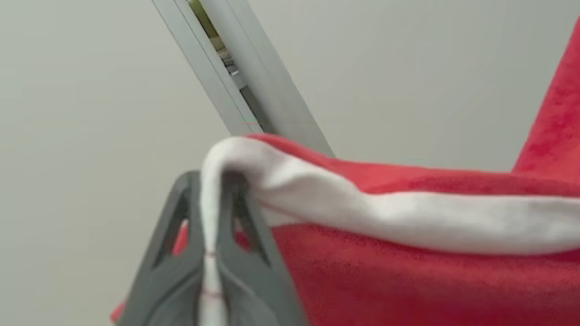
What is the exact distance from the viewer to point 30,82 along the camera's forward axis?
0.39m

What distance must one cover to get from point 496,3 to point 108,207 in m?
0.46

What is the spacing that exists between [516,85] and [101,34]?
0.43 meters

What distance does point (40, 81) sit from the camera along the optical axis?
393 millimetres

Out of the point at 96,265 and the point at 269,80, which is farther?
the point at 269,80

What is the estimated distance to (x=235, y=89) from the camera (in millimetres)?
471

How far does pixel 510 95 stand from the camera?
1.883 feet

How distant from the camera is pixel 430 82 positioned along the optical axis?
540 millimetres

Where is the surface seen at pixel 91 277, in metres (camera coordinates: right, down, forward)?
(-0.157, 0.091, 0.388)

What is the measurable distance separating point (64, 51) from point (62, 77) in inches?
0.91

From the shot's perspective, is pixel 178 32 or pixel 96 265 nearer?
pixel 96 265

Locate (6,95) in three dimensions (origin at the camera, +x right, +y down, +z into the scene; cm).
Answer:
(-22.6, -5.4, 38.2)

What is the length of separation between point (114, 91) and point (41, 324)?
0.637 feet

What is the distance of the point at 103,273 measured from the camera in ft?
1.29

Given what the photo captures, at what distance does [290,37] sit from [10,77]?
253 millimetres

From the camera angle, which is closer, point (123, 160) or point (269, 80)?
point (123, 160)

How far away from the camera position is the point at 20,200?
0.38 meters

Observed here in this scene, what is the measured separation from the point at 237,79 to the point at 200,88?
0.04 meters

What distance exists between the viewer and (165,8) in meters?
0.45

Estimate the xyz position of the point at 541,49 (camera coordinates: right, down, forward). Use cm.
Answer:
(27.3, -12.6, 59.8)

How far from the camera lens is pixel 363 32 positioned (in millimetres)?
520
